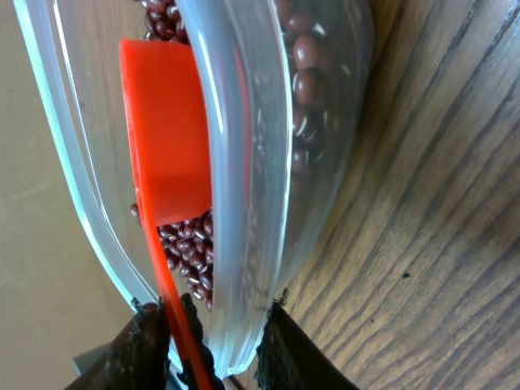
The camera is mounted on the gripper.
For the fingers to line up with the orange scoop seen at <161, 88>, the hand should shift 1.7 cm to the left.
Measured from the camera, the orange scoop seen at <161, 88> is 10.1 cm away.
The up/down offset of the orange scoop seen at <161, 88> from the tool axis, in the tool frame, is 5.7 cm up.
